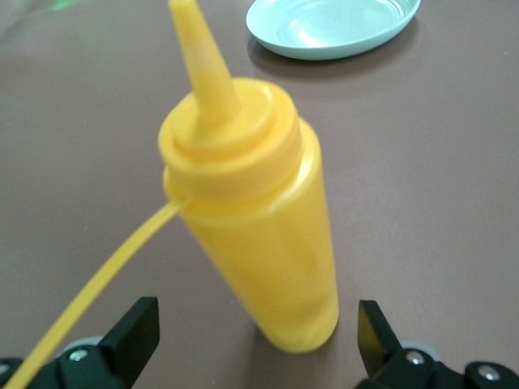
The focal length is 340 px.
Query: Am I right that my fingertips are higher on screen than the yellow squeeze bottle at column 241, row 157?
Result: No.
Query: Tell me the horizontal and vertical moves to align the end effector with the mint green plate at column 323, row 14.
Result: The alignment correction needed for the mint green plate at column 323, row 14 in the tool frame is 6.2 cm to the right and 23.6 cm up.
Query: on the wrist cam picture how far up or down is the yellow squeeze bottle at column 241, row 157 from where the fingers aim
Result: In end-effector coordinates, the vertical delta from the gripper's pointing axis to the yellow squeeze bottle at column 241, row 157 is 7.5 cm up.
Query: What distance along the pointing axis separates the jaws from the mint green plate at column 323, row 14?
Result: The approach-axis offset between the TCP and the mint green plate at column 323, row 14 is 28.2 cm.
